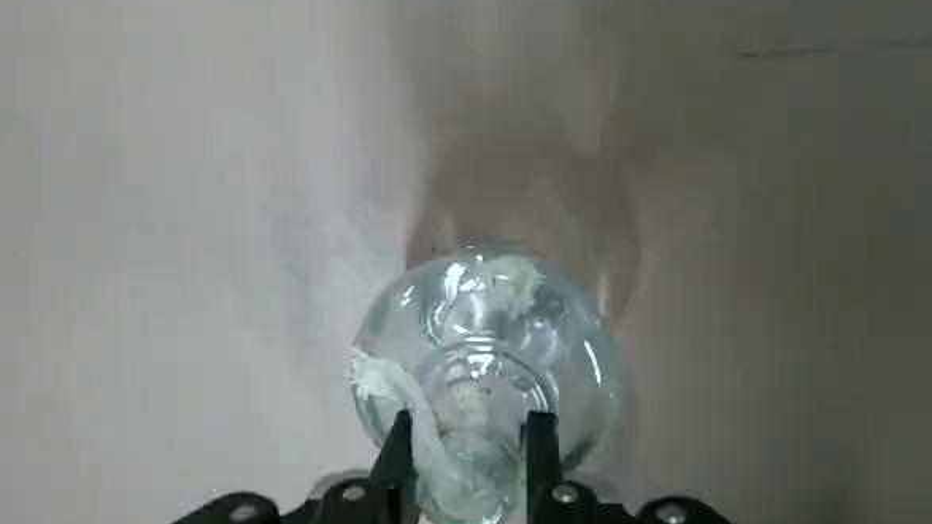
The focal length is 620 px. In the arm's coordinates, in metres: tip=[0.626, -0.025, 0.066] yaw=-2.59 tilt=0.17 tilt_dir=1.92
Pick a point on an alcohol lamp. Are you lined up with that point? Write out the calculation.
Alcohol lamp: pixel (478, 366)
Going straight down, the gripper lands at: (478, 443)
Gap right in the picture ≈ -0.001 m
Gap up in the picture ≈ 0.014 m
Picture right, in the arm's axes = (cos(yaw), sin(yaw)) = (cos(-2.59), sin(-2.59)) = (-0.852, -0.524)
Picture up, in the arm's axes = (-sin(yaw), cos(yaw)) = (0.524, -0.852)
Move = gap right · picture right + gap up · picture up = -0.001 · (-0.852, -0.524) + 0.014 · (0.524, -0.852) = (0.008, -0.011) m
Goal = tip + move = (0.626, -0.025) + (0.008, -0.011) = (0.634, -0.036) m
Distance to move = √(0.008² + (-0.011)²) = 0.014 m
Lined up (within 0.02 m)? 0.014 < 0.02, so yes
